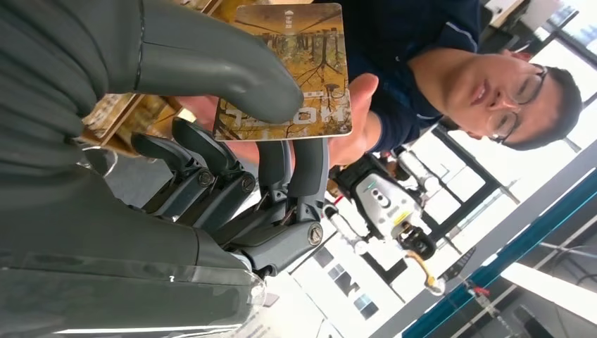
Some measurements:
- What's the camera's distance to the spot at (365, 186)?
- Approximately 1974 mm
